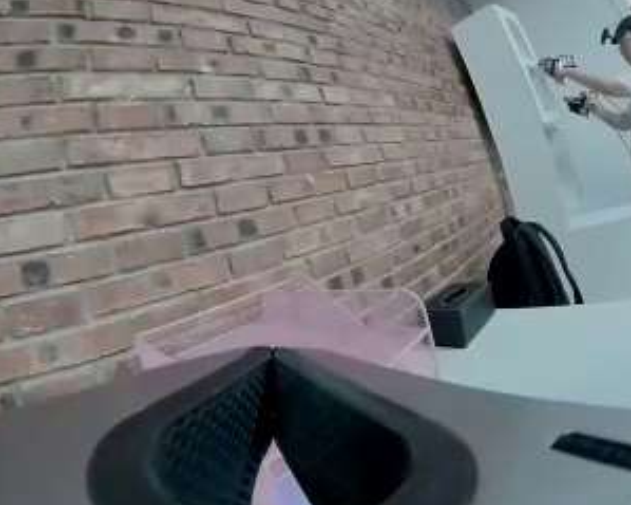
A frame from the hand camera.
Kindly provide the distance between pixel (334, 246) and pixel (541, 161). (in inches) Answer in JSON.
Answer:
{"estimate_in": 49.5}
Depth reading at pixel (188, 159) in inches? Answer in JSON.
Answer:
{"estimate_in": 20.6}
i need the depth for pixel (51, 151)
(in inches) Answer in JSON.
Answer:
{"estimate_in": 14.7}
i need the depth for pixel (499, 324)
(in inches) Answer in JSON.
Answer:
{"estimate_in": 30.8}
